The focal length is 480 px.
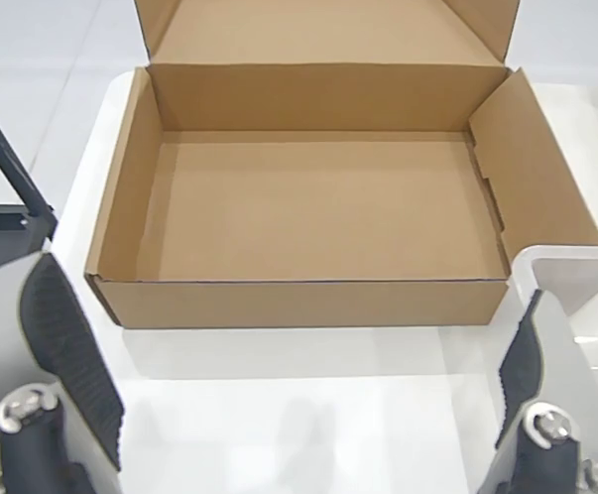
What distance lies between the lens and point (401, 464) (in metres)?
0.283

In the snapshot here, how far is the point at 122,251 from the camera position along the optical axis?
32.0 cm

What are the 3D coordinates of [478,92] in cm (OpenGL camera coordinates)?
(15.8, 13.6, -43.2)

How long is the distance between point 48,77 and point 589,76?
157.2cm

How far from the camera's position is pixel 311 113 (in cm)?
43.4

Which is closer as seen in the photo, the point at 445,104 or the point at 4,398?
the point at 4,398

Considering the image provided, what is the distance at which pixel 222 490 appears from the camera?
0.876 feet

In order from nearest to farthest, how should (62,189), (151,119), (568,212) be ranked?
(568,212) → (151,119) → (62,189)

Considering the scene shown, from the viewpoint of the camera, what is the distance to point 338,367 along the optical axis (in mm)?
314

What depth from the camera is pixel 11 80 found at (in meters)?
1.285

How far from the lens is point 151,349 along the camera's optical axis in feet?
1.015

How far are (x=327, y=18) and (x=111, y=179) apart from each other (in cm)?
29.9

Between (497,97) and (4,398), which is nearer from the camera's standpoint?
(4,398)

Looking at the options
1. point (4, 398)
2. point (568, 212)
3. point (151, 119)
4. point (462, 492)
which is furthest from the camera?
point (151, 119)

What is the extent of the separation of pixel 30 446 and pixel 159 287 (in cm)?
20.9

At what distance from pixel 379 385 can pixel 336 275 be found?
8.9 centimetres

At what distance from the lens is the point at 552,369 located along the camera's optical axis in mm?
95

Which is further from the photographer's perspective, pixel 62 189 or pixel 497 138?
pixel 62 189

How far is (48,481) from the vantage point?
67 millimetres

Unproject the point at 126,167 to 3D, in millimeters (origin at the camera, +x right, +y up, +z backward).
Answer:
(-121, 56, -329)

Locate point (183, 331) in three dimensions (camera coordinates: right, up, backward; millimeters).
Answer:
(-78, -58, -318)

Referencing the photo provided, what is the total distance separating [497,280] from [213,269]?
19.4 cm

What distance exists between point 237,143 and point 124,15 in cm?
132.6
